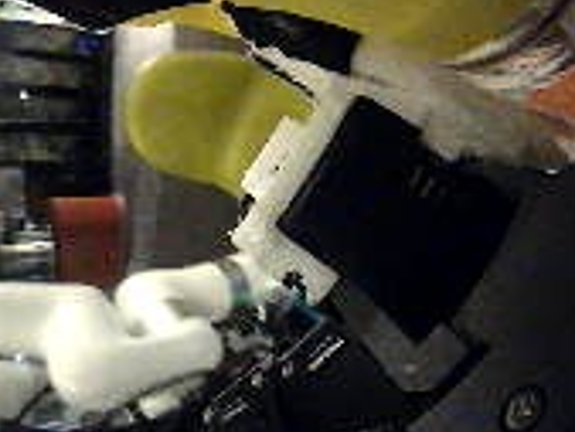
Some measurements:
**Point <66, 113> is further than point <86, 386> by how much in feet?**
6.7 feet.

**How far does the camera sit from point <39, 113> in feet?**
6.3 feet.

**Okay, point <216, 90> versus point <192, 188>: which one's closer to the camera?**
Point <216, 90>.

